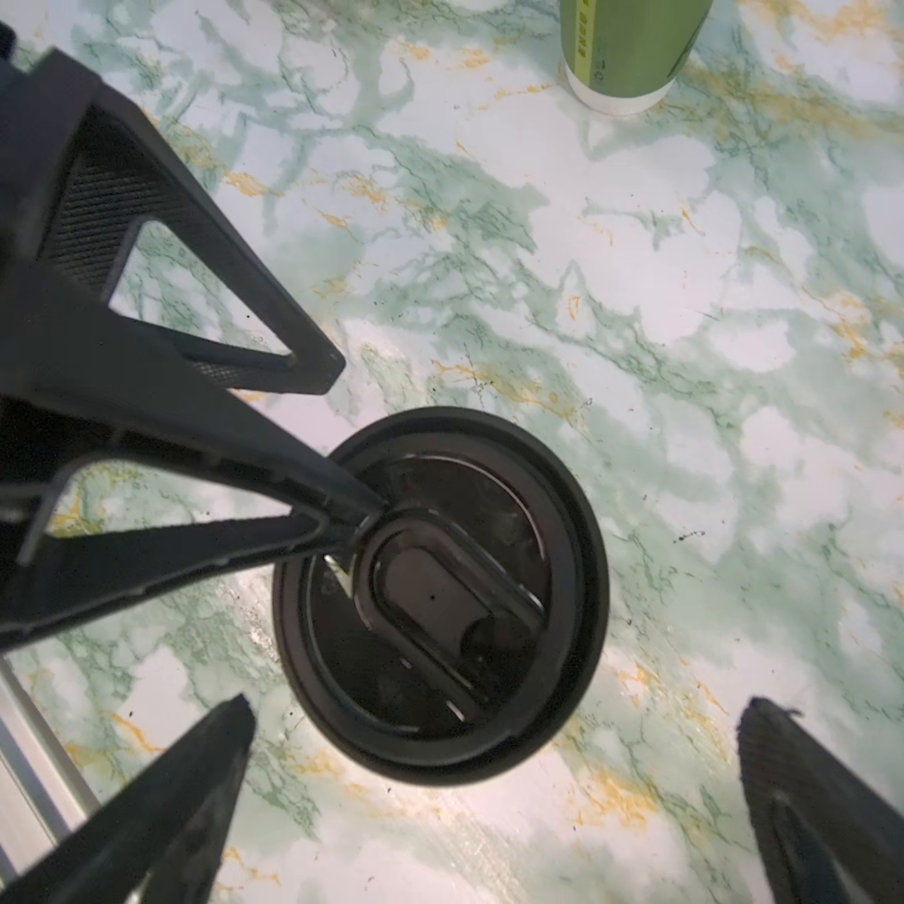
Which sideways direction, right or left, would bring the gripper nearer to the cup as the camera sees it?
right

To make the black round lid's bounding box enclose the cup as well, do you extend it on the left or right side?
right

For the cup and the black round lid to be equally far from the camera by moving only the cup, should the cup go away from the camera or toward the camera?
toward the camera

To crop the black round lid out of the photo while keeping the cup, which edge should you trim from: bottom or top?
bottom

